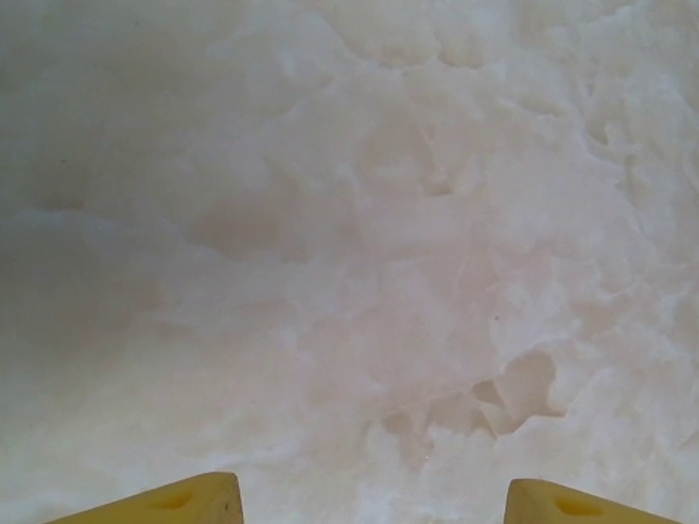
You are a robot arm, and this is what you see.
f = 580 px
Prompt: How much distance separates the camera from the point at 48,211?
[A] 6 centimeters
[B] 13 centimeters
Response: B

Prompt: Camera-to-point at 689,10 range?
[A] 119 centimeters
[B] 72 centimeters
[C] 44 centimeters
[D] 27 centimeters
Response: D

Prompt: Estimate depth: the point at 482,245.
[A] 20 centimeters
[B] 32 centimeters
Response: A

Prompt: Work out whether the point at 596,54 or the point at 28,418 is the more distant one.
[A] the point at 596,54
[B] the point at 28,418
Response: A

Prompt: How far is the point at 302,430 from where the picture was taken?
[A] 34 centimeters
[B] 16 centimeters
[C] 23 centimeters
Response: B

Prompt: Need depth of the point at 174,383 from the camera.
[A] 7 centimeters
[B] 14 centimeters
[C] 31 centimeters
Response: B

